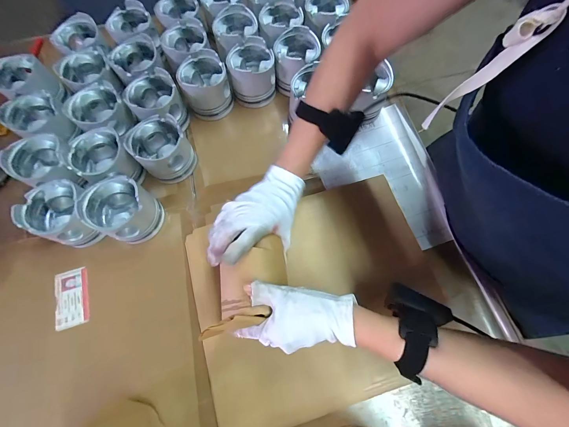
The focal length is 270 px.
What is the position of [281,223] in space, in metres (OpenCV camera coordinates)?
(-0.004, 0.016, 0.395)

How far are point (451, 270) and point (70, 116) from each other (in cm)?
70.3

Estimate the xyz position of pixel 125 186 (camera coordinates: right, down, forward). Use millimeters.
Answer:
(-264, -45, 439)

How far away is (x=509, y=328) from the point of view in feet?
1.320

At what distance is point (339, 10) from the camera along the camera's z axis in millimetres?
578

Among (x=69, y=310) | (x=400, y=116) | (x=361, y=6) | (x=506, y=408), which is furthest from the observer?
(x=400, y=116)

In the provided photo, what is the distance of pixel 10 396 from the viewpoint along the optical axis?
0.435 m

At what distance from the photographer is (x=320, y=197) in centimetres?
47.9

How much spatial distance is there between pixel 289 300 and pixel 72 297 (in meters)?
0.382

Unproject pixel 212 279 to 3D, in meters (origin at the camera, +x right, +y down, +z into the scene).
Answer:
(-0.115, 0.105, 0.424)

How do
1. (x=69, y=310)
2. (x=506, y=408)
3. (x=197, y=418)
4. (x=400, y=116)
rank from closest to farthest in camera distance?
(x=506, y=408) → (x=197, y=418) → (x=69, y=310) → (x=400, y=116)

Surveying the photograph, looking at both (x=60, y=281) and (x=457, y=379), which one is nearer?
(x=457, y=379)

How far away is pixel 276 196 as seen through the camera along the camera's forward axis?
0.394 metres

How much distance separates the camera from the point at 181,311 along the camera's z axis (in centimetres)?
44.8

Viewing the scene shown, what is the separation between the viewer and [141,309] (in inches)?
17.77

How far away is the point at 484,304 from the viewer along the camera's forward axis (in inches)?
16.75

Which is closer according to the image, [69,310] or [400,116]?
[69,310]

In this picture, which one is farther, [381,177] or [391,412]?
[381,177]

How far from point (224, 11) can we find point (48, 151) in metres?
0.456

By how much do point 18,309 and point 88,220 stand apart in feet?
0.829

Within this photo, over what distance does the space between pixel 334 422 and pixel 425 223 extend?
0.349 meters

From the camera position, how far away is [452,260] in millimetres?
457

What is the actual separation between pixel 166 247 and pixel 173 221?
5.0cm
